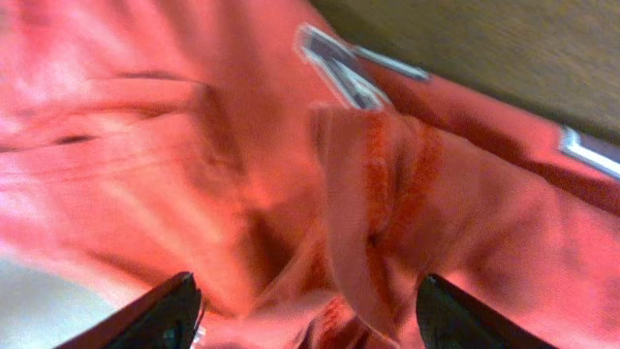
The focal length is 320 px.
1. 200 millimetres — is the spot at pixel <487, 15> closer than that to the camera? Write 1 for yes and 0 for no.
1
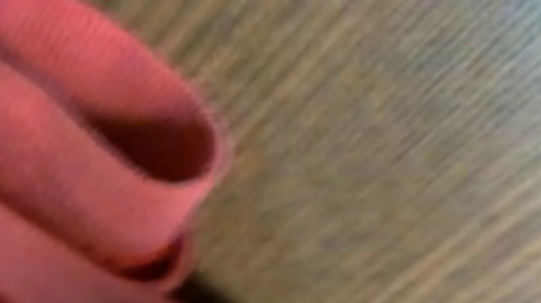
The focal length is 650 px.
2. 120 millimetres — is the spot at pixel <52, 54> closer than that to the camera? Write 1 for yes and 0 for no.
1
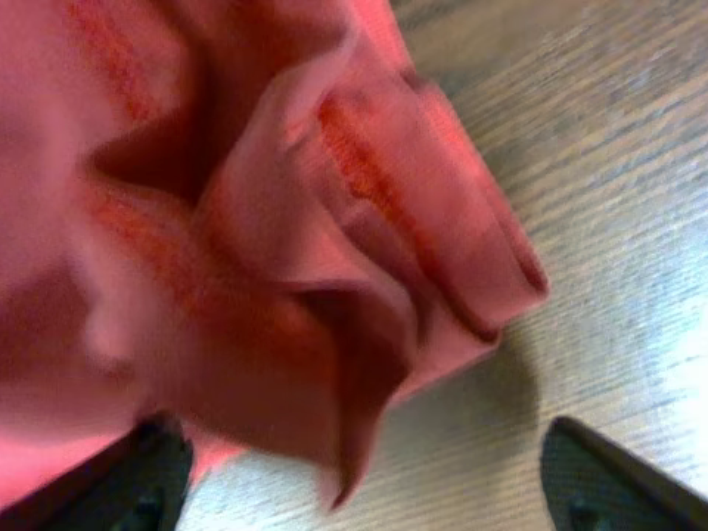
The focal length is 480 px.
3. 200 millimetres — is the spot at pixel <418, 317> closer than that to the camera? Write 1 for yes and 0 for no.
1
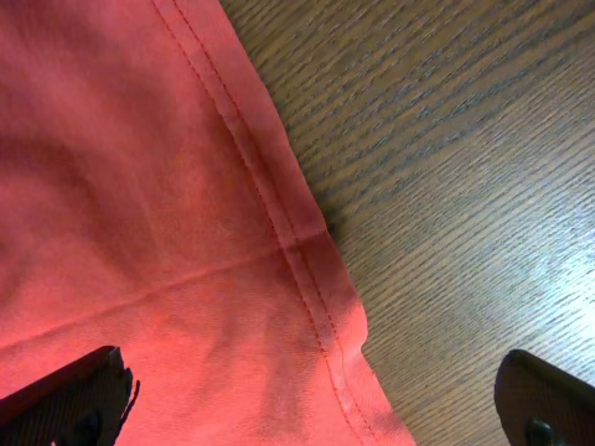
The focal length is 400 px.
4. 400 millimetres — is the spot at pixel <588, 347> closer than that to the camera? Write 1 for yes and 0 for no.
1
